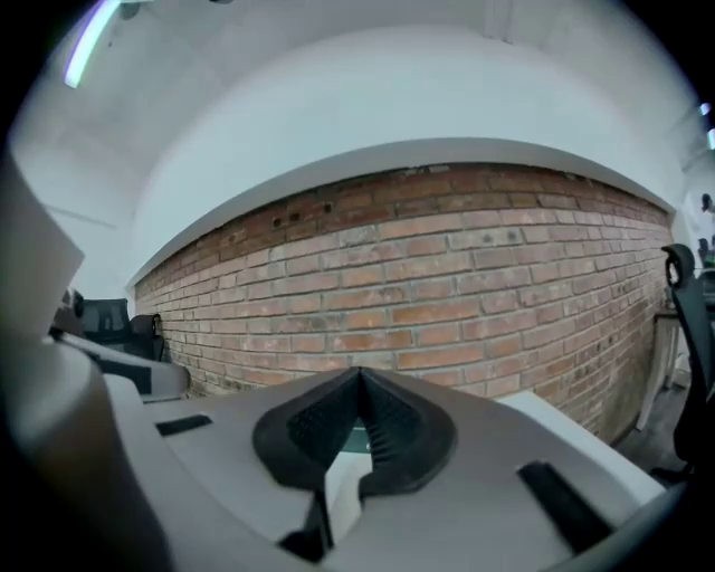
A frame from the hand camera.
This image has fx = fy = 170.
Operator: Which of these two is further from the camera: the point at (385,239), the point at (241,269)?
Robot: The point at (241,269)
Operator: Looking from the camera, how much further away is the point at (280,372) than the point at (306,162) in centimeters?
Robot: 11.7 centimetres
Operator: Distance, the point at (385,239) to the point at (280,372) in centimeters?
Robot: 53.4 centimetres
